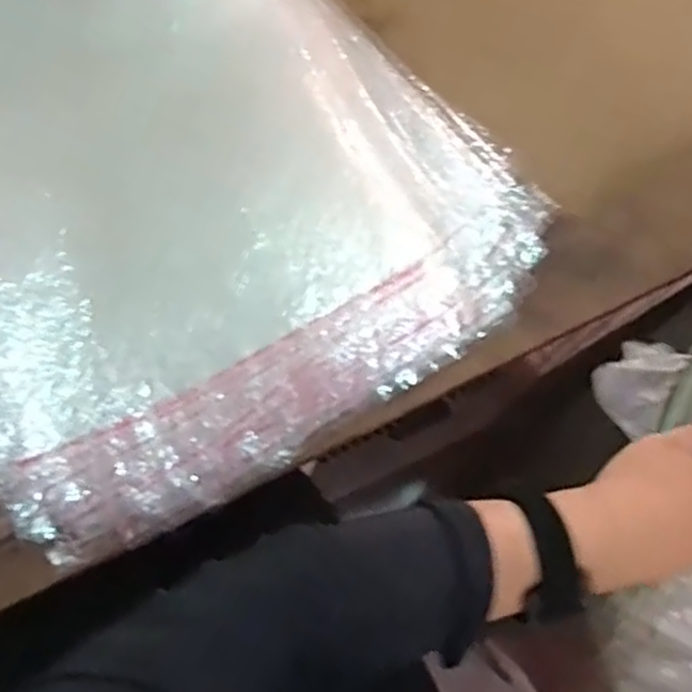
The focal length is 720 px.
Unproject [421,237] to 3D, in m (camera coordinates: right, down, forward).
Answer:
(0.052, -0.075, 0.496)

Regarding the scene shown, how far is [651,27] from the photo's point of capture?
2.226 ft

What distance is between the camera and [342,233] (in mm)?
491

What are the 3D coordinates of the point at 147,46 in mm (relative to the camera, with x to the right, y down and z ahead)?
(-148, -224, 515)

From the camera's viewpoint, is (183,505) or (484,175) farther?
(484,175)

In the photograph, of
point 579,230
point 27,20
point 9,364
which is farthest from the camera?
point 579,230

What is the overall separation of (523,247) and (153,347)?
10.74 inches

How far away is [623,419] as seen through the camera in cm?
47.4

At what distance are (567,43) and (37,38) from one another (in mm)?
494

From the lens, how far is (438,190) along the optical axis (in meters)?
0.523

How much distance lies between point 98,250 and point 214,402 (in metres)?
0.130

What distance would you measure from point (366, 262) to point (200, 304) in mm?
116

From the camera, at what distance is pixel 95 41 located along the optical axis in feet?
1.659

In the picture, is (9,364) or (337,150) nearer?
(9,364)

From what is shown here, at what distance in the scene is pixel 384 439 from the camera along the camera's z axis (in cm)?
111.9

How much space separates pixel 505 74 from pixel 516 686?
2.667 feet

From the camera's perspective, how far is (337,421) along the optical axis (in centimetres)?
48.2

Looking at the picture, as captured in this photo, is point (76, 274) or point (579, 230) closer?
point (76, 274)

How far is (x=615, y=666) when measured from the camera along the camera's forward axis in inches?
22.21

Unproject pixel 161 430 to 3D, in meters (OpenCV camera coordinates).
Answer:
(-0.117, 0.053, 0.460)

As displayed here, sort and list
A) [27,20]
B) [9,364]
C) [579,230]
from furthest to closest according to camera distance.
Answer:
[579,230] → [27,20] → [9,364]

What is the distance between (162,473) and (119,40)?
12.34 inches

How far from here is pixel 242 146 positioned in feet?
1.674
